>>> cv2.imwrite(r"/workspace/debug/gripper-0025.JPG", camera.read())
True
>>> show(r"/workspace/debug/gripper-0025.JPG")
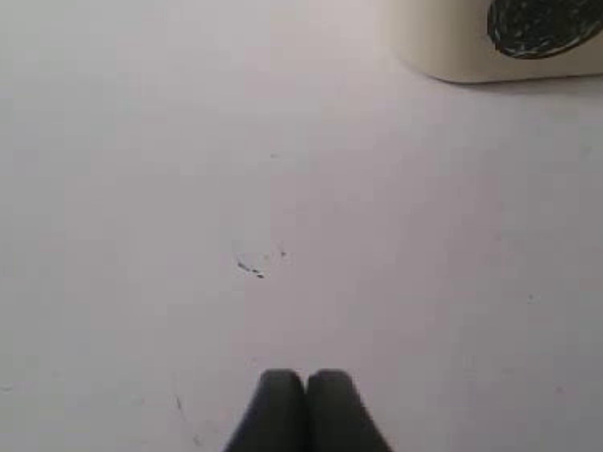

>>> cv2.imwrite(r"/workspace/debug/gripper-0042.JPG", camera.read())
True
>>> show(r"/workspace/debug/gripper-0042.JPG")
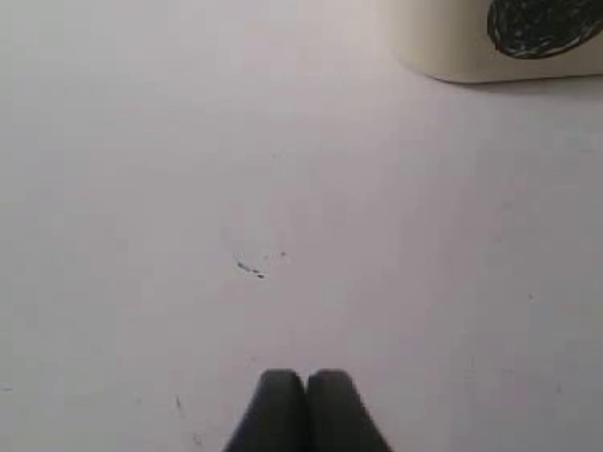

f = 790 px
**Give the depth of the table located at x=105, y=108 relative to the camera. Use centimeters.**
~42.3cm

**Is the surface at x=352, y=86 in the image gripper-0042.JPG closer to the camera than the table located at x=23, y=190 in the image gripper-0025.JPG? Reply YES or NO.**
NO

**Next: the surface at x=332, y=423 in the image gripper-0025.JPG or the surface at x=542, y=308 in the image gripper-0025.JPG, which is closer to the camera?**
the surface at x=332, y=423 in the image gripper-0025.JPG

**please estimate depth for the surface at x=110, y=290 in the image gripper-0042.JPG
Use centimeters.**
~32.5cm

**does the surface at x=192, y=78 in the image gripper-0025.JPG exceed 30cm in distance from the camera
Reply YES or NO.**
YES

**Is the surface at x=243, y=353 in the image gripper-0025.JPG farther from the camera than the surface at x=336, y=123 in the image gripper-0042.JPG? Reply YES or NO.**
NO

